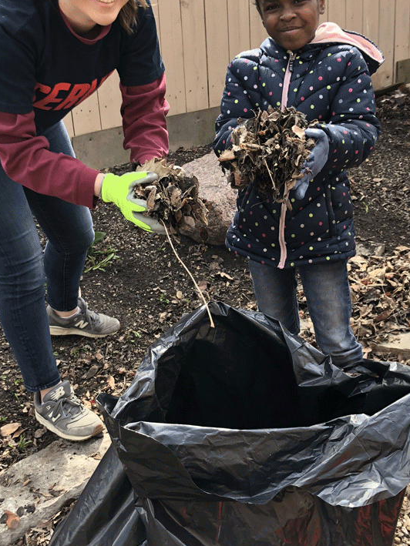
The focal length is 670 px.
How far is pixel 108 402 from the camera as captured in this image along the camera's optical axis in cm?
147

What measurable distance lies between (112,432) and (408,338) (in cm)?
188

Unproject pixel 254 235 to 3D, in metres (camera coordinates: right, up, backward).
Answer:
(0.16, 0.12, -2.11)

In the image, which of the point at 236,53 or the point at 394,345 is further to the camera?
the point at 236,53

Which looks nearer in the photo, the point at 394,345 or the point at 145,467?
the point at 145,467

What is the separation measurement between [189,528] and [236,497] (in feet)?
0.45

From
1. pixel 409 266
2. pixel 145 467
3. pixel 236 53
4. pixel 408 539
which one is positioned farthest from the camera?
pixel 236 53

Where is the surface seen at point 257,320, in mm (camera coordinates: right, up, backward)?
(136, -123, -1714)

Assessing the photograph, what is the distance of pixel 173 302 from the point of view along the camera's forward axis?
3304 mm

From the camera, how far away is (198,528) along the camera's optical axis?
1320mm

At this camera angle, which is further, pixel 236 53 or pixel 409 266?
pixel 236 53

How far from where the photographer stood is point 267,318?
1.73 meters

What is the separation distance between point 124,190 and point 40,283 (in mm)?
621

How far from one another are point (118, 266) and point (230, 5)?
2.34m

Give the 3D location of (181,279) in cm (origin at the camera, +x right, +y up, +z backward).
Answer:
(-12, -4, -349)

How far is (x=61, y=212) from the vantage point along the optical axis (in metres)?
2.47

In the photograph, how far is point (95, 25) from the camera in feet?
6.41

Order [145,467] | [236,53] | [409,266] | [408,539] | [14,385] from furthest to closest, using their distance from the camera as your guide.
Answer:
1. [236,53]
2. [409,266]
3. [14,385]
4. [408,539]
5. [145,467]

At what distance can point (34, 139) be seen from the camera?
6.21 ft

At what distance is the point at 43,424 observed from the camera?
8.06ft

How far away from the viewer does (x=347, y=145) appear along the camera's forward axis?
6.02 ft

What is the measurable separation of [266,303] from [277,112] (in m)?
0.75

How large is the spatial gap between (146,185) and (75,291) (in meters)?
1.25
